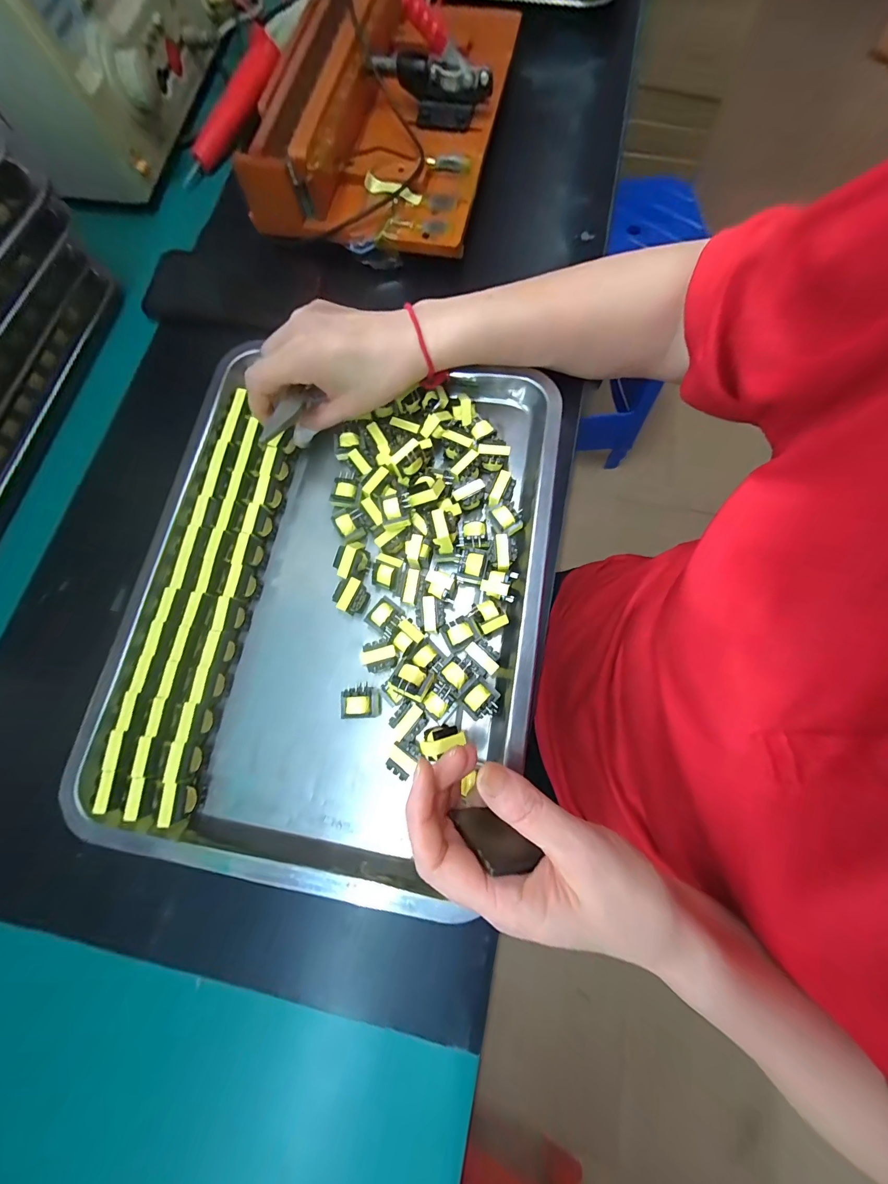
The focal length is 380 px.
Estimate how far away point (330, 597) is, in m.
0.258
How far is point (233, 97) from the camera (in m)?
0.396
